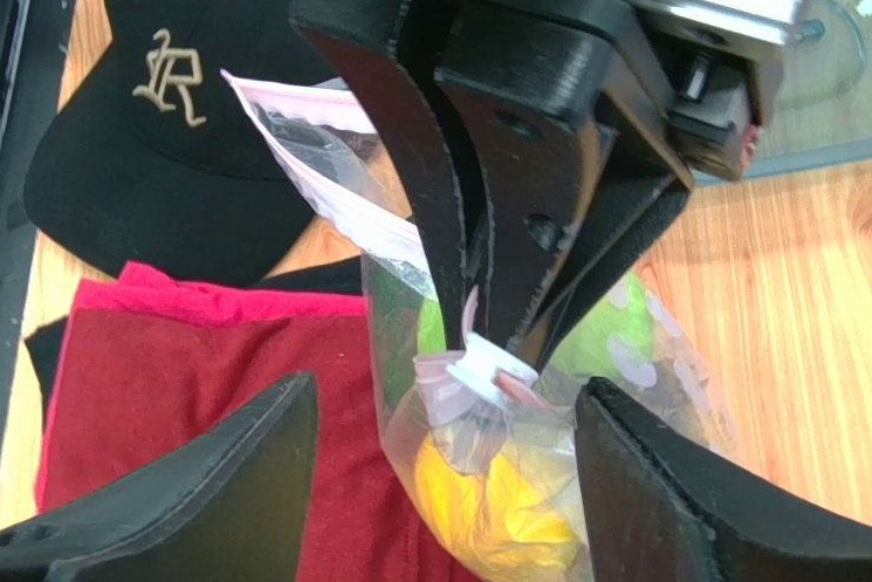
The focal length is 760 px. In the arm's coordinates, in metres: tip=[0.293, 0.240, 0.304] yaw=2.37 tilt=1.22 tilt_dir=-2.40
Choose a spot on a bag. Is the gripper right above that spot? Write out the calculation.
Bag: at (475, 437)
Spot straight below the gripper: (365, 504)
Gap right in the picture ~ 0.012 m
Gap up in the picture ~ -0.004 m
Picture right, in the arm's axes = (cos(yaw), sin(yaw)) = (cos(2.37), sin(2.37)) = (-0.717, 0.697)
Picture up, in the arm's axes = (-sin(yaw), cos(yaw)) = (-0.697, -0.717)
Move = gap right * picture right + gap up * picture up = 0.012 * (-0.717, 0.697) + (-0.004) * (-0.697, -0.717) = (-0.006, 0.011) m
Target = tip + move = (0.293, 0.240) + (-0.006, 0.011) = (0.287, 0.251) m
Length of the move = sqrt((-0.006)**2 + 0.011**2) = 0.013 m
Lined up (within 0.02 m)? 0.013 < 0.02, so yes
